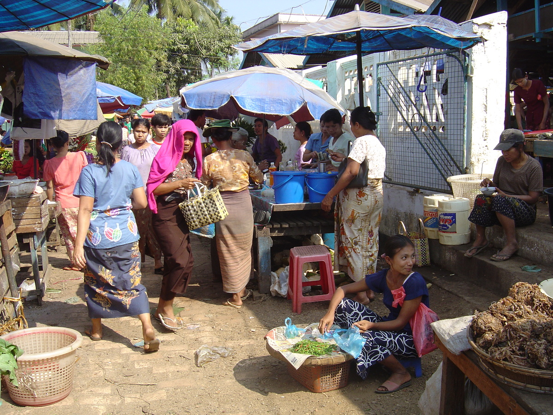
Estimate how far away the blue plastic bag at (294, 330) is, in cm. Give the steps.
Endpoints: (288, 317), (288, 338)
Real size ≈ 16.2 cm
Size in the image = 338 − 317 = 21 px
Focal length ≈ 470 px
Distance = focal length × real size / size in the image = 470 × 16.2 / 21 = 362.6 cm
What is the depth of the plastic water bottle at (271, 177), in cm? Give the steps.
Endpoints: (271, 162), (271, 187)
Real size ≈ 36.2 cm
Size in the image = 187 − 162 = 25 px
Distance = focal length × real size / size in the image = 470 × 36.2 / 25 = 680.6 cm
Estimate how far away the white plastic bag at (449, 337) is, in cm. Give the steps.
Endpoints: (430, 325), (469, 325)
Real size ≈ 20.5 cm
Size in the image = 469 − 430 = 39 px
Distance = focal length × real size / size in the image = 470 × 20.5 / 39 = 247.1 cm
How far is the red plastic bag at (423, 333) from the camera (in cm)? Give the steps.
Endpoints: (420, 303), (430, 352)
Real size ≈ 35.2 cm
Size in the image = √((430 − 420)² + (352 − 303)²) = 50 px
Distance = focal length × real size / size in the image = 470 × 35.2 / 50 = 330.9 cm
